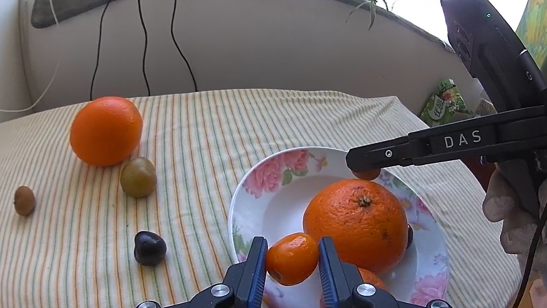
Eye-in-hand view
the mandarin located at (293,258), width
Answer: 2.5 centimeters
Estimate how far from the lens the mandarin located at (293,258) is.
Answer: 9.9 centimeters
